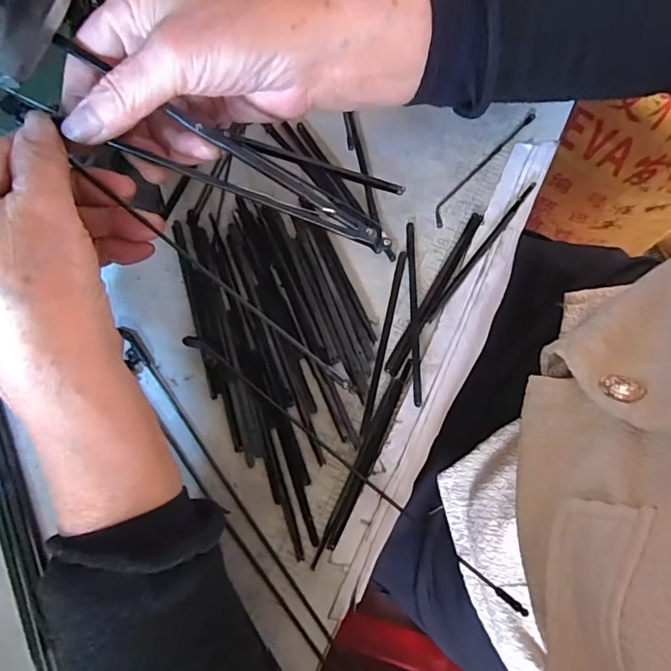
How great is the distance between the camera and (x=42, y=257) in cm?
17.4

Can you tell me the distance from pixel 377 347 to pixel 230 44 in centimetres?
15.0

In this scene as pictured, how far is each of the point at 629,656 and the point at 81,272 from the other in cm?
22.4

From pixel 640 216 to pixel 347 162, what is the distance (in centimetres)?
53.9

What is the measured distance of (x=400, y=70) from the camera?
23.5 cm

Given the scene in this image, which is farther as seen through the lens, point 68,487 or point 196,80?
point 196,80

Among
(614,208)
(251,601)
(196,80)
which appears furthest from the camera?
(614,208)

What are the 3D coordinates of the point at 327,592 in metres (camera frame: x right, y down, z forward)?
(-0.004, 0.122, 0.241)

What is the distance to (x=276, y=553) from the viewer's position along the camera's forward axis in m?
0.24

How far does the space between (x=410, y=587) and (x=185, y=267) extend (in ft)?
0.97

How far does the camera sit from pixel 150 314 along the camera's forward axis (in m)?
0.28

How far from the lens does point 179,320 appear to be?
0.900 feet

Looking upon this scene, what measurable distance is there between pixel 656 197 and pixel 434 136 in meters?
0.46

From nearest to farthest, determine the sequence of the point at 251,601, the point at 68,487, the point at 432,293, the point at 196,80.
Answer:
1. the point at 68,487
2. the point at 196,80
3. the point at 251,601
4. the point at 432,293

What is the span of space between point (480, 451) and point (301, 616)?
16.9cm

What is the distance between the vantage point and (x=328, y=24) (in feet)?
0.67

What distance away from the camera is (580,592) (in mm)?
196

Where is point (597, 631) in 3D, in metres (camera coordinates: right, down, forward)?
(0.094, 0.106, 0.182)

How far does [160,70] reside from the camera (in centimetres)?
20.0

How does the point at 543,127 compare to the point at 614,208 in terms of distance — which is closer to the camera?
the point at 543,127

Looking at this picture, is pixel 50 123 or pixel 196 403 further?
pixel 196 403

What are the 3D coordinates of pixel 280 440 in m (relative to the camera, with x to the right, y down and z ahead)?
(-0.028, 0.053, 0.258)

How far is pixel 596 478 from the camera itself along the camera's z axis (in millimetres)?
221
